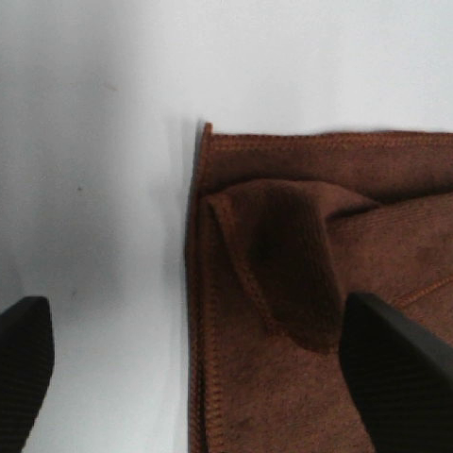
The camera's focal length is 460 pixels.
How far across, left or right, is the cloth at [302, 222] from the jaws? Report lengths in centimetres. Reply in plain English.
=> The lateral move that lines the hand up with the cloth at [302, 222] is 3.4 cm right.
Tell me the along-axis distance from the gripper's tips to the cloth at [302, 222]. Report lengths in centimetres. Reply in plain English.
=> Moving straight along its axis, the tool tip reaches the level of the cloth at [302, 222] after 3.2 cm.
